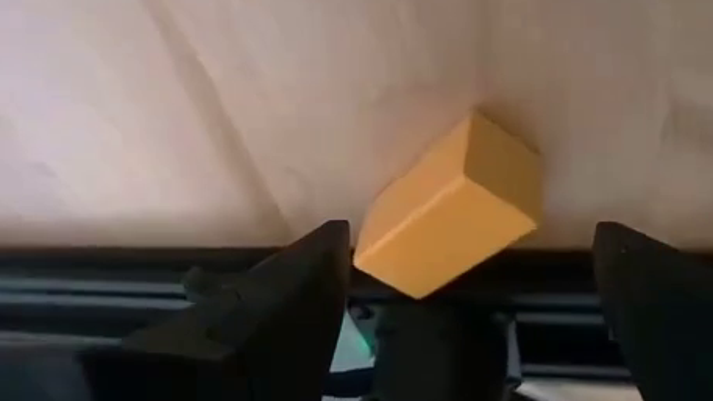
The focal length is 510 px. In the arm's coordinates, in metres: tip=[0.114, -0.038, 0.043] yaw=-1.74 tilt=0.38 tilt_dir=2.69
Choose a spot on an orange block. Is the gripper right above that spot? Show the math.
Orange block: at (448, 206)
Spot straight below the gripper: (480, 111)
Gap right in the picture ≈ -0.007 m
Gap up in the picture ≈ -0.017 m
Picture right, in the arm's axes = (cos(yaw), sin(yaw)) = (cos(-1.74), sin(-1.74)) = (-0.168, -0.986)
Picture up, in the arm's axes = (-sin(yaw), cos(yaw)) = (0.986, -0.168)
Move = gap right × picture right + gap up × picture up = -0.007 × (-0.168, -0.986) + (-0.017) × (0.986, -0.168) = (-0.016, 0.010) m
Target = tip + move = (0.114, -0.038) + (-0.016, 0.010) = (0.098, -0.028) m
Length of the move = √((-0.016)² + 0.010²) = 0.019 m
Lined up (within 0.02 m)? 0.019 < 0.02, so yes
